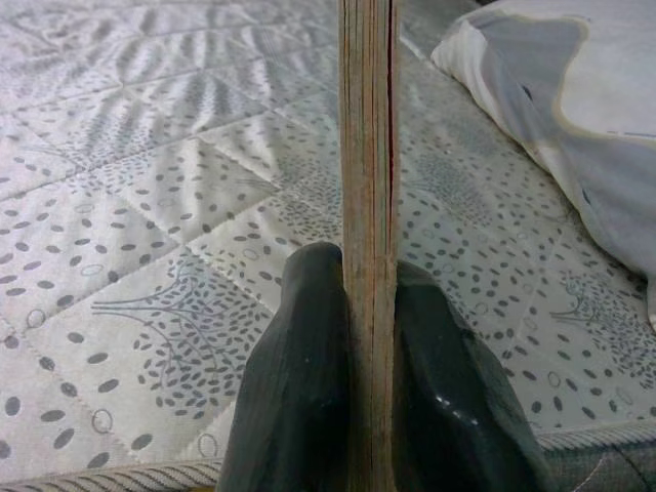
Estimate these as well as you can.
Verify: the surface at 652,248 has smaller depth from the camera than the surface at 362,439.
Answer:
No.
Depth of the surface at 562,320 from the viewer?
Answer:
About 11.9 inches.
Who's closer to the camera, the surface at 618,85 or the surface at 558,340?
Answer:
The surface at 558,340.
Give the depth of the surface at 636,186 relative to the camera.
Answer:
About 13.2 inches.
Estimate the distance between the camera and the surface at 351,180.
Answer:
About 2.8 inches.
